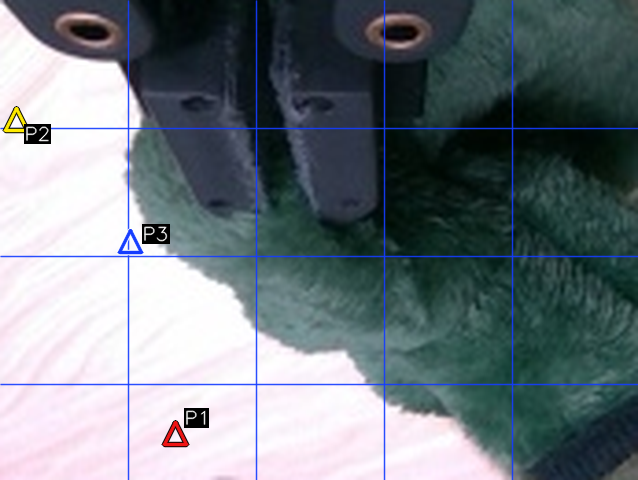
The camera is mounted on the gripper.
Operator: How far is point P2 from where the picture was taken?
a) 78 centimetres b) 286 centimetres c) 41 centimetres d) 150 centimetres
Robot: c
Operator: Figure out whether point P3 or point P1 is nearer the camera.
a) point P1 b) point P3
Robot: b
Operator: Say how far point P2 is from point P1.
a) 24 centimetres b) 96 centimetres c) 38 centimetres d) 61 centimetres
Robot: a
